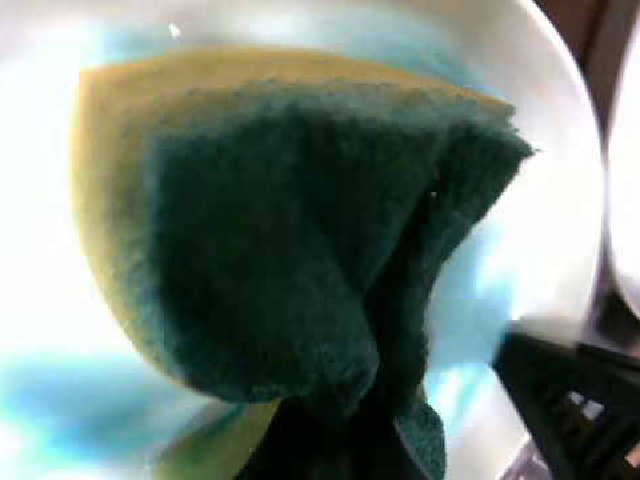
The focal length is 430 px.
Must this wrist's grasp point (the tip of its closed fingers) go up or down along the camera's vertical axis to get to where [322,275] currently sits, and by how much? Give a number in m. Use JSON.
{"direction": "up", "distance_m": 0.028}

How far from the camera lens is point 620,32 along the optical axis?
0.124 meters

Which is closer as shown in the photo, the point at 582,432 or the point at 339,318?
the point at 339,318

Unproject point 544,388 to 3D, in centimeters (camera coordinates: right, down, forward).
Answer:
(7.0, 4.7, 13.2)

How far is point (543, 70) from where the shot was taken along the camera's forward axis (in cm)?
11.3

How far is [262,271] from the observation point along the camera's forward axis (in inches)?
3.01

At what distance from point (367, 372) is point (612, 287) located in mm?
160

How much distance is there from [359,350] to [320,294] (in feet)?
0.046

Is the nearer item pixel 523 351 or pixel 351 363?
pixel 351 363

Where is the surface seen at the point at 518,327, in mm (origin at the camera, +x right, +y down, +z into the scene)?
(66, 29, 140)

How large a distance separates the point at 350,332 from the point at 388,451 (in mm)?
24

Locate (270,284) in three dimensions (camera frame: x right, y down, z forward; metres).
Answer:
(-0.009, 0.008, 0.077)

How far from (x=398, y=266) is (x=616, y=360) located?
0.082 m

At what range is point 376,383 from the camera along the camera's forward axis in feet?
0.289

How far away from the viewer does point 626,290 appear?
191 mm

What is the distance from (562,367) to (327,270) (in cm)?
8.8

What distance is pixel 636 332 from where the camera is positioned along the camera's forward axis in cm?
22.2

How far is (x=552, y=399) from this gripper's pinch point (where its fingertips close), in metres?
0.080

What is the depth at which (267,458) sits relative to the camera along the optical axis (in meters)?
0.060

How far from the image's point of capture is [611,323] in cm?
20.1

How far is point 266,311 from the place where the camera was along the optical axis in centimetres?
7.8

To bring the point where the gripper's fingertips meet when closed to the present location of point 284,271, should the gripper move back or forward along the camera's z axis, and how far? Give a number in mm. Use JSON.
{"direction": "back", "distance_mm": 19}

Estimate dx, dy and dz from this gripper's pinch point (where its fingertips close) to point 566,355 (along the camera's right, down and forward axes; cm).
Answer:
(6.9, 0.0, 2.7)

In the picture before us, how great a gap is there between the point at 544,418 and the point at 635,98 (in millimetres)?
110
